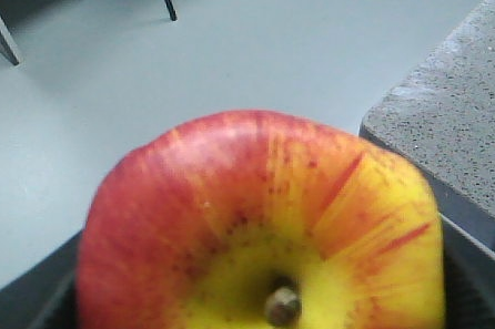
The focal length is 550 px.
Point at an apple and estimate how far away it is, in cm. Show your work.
Location: (261, 252)
Opposite edges: (79, 254), (442, 254)
Apparent size = 442 - 79 = 363 px
True size ≈ 5.7 cm
Distance from the camera = focal length · true size / apparent size = 550 · 5.7 / 363 = 8.6 cm
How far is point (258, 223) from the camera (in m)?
0.09
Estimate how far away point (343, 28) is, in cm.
170.4
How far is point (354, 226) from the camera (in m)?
0.09
